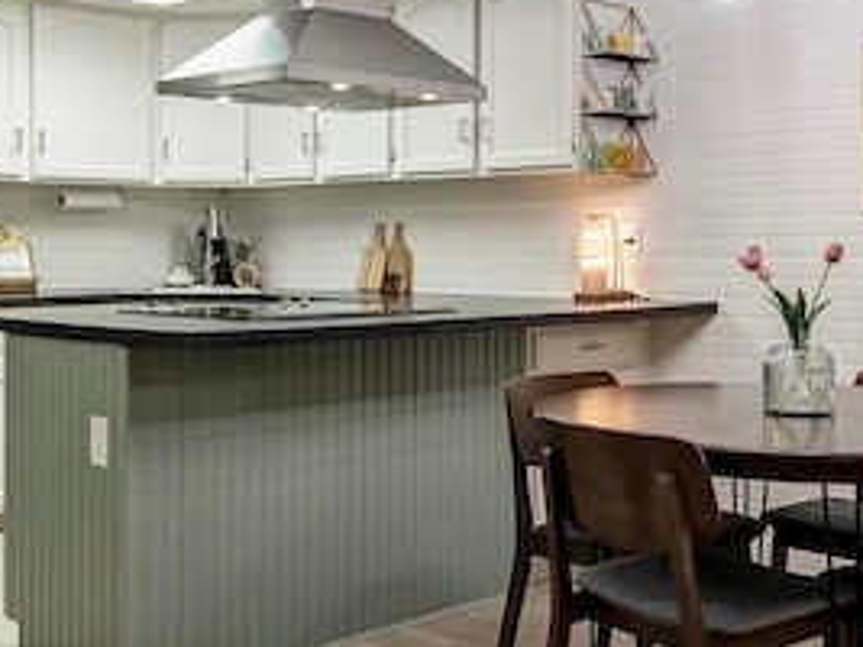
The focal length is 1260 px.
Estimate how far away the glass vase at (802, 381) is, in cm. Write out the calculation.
Edges: (761, 380), (835, 380)
Real size ≈ 16.6 cm
Size in the image = 835 - 761 = 74 px
Depth = focal length * real size / size in the image = 1260 * 16.6 / 74 = 282.6 cm
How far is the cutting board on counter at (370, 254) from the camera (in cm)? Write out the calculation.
Edges: (378, 222), (368, 295)
Real size ≈ 32.3 cm
Size in the image = sqrt((378 - 368)^2 + (295 - 222)^2) = 74 px
Depth = focal length * real size / size in the image = 1260 * 32.3 / 74 = 550.0 cm
